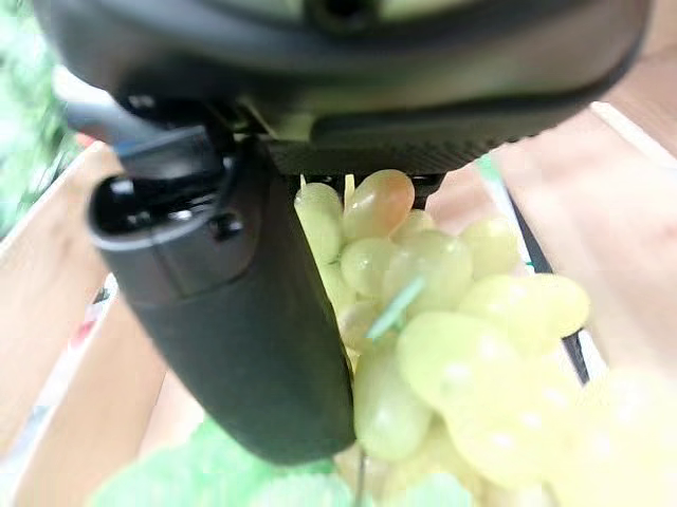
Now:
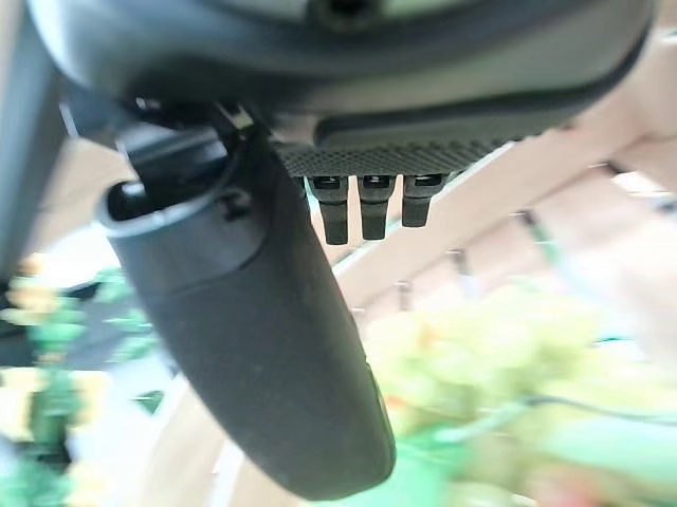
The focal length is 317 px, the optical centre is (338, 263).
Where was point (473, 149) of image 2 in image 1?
on the gripper
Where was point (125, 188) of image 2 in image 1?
on the gripper
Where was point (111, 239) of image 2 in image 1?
on the gripper
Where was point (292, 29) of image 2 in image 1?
on the gripper
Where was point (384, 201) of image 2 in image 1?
moved
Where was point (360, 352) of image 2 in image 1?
moved
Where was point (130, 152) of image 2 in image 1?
on the gripper
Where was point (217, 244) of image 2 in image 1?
moved
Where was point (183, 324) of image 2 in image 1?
on the gripper
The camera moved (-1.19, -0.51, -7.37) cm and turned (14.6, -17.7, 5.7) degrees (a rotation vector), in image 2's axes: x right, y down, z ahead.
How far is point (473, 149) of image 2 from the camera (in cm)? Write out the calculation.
In image 1: it moves with the camera, so can't triangulate
Depth by eye ≈ 6.4 cm
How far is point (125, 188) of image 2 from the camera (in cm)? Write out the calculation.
In image 1: it moves with the camera, so can't triangulate
Depth by eye ≈ 6.1 cm
